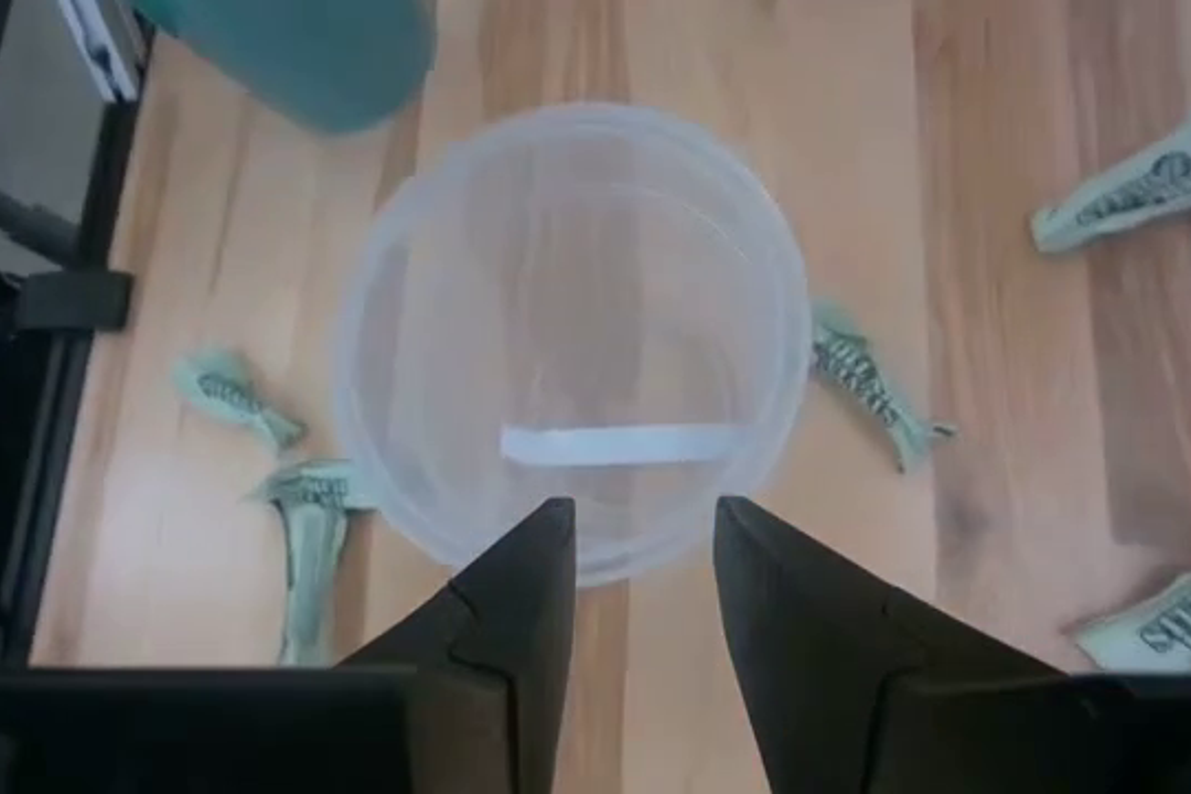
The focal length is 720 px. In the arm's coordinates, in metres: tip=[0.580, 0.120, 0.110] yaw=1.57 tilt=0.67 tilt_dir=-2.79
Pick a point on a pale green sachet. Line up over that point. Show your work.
Pale green sachet: at (314, 488)
Going straight down, the gripper lands at: (713, 558)
Offset right in the picture ≈ -0.133 m
Offset up in the picture ≈ 0.024 m
Picture right, in the arm's axes = (cos(yaw), sin(yaw)) = (cos(1.57), sin(1.57)) = (0.001, 1.000)
Picture up, in the arm's axes = (-sin(yaw), cos(yaw)) = (-1.000, 0.001)
Move = offset right · picture right + offset up · picture up = -0.133 · (0.001, 1.000) + 0.024 · (-1.000, 0.001) = (-0.024, -0.133) m
Target = tip + move = (0.580, 0.120) + (-0.024, -0.133) = (0.556, -0.013) m
Distance to move = √((-0.024)² + (-0.133)²) = 0.135 m
Lined up before moving (within 0.02 m)? 0.135 ≥ 0.02, so no
